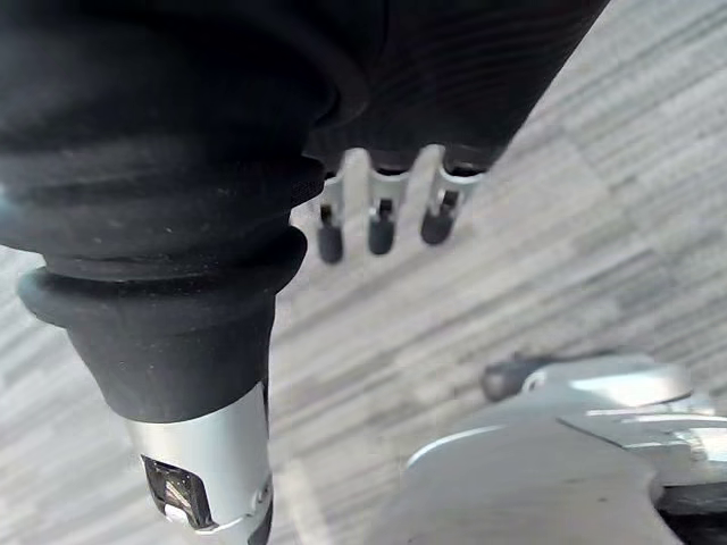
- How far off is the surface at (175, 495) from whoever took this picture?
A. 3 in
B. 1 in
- A
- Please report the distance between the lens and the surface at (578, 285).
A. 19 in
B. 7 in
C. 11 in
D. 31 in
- A
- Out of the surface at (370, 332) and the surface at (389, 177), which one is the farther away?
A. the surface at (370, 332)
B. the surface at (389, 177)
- A
